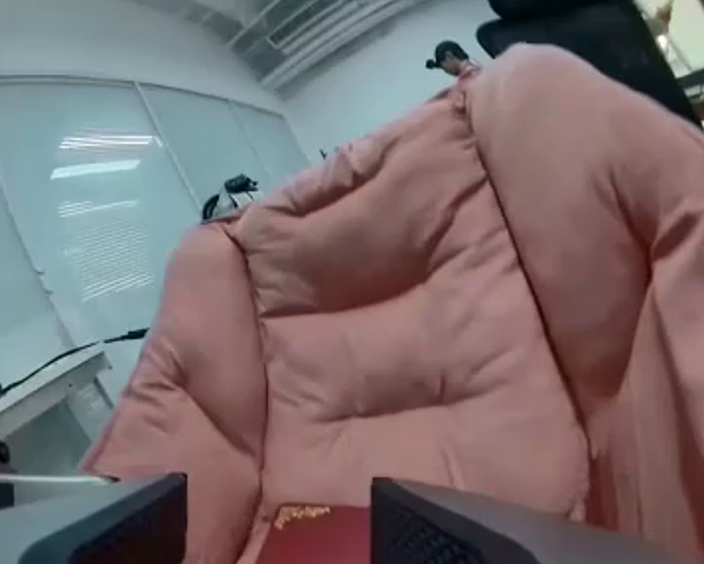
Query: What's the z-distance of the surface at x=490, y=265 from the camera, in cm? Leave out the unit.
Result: 31.1
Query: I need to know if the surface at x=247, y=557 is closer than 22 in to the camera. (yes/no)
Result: Yes
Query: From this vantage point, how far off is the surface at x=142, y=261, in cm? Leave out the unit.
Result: 125.7
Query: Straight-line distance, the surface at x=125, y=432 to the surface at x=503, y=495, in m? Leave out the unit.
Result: 0.390
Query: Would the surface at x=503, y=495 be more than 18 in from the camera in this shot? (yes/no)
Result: No
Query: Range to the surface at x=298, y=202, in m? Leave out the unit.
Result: 0.397
